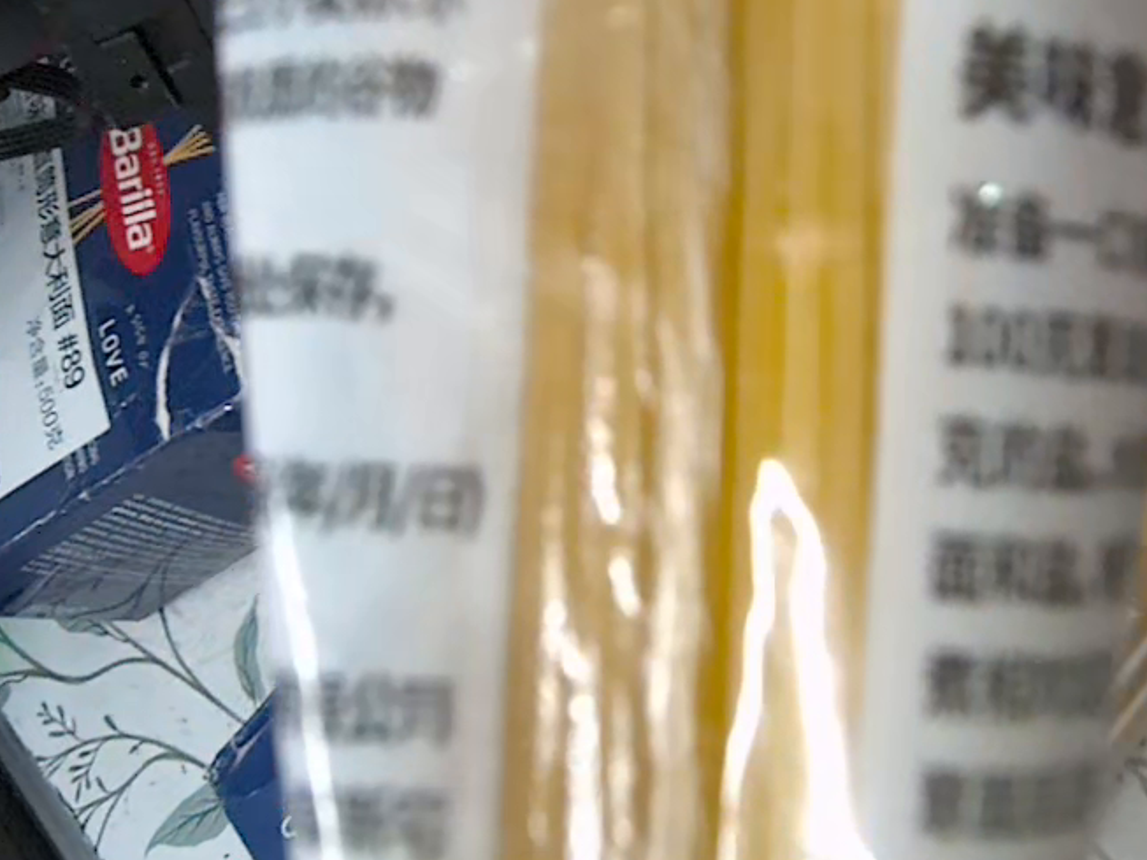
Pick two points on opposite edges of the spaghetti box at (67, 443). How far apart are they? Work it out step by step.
Actual span ≈ 12.4 cm
Edges: (41, 153), (84, 620)
Apparent span = √((84 − 41)² + (620 − 153)²) = 469 px
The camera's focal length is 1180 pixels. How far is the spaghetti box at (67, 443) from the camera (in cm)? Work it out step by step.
Depth = focal length × actual span ÷ apparent span = 1180 × 12.4 ÷ 469 = 31.2 cm
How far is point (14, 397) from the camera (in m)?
0.305
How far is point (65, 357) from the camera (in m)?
0.302
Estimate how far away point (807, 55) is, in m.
0.051
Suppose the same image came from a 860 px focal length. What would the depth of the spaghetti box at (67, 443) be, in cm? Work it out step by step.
Depth = focal length × actual span ÷ apparent span = 860 × 12.4 ÷ 469 = 22.7 cm
